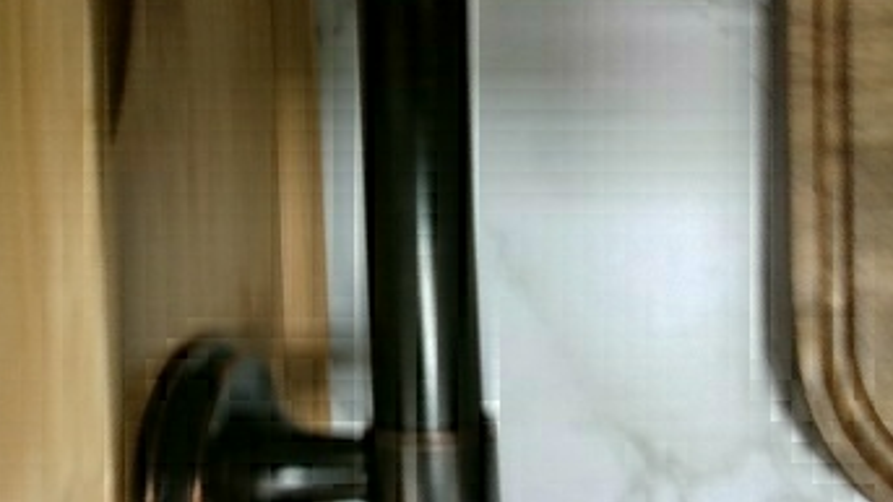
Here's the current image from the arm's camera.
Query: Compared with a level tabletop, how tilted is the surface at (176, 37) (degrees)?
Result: 90
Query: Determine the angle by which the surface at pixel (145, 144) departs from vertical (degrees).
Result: 0
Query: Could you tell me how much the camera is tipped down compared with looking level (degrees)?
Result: 82
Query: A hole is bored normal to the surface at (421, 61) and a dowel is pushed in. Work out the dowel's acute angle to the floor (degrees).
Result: 80
